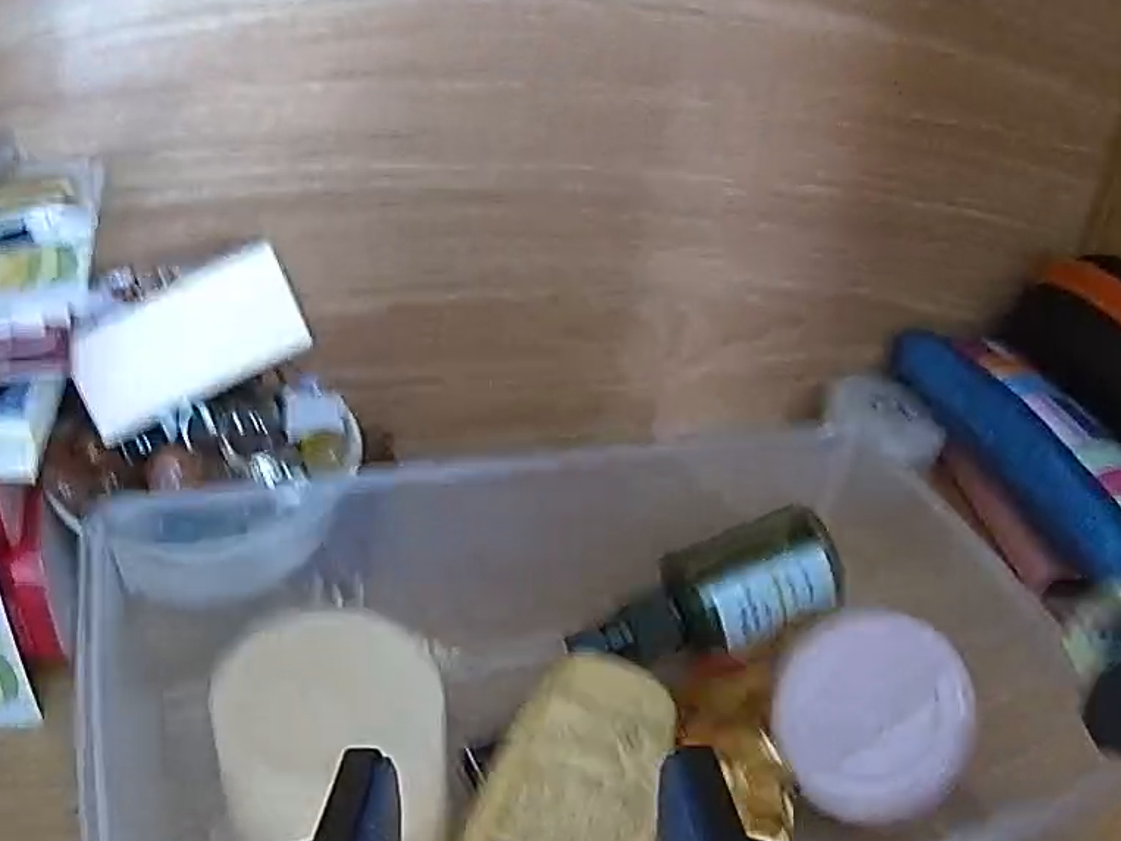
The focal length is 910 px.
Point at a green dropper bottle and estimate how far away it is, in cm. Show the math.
Position in the image: (741, 581)
Endpoints: (681, 550), (725, 653)
Span in pixels = sqrt((725 - 681)^2 + (653 - 550)^2) = 112 px
Actual span ≈ 3.6 cm
Depth = focal length * actual span / span in pixels = 910 * 3.6 / 112 = 29.2 cm
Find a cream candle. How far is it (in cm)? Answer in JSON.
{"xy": [322, 719], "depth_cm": 19.0}
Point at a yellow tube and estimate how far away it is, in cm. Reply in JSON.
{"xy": [557, 834], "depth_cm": 21.3}
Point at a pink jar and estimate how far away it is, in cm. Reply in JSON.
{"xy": [871, 719], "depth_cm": 23.9}
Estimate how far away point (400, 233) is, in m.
0.32
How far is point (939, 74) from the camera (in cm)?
34.5
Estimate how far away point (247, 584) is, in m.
0.27
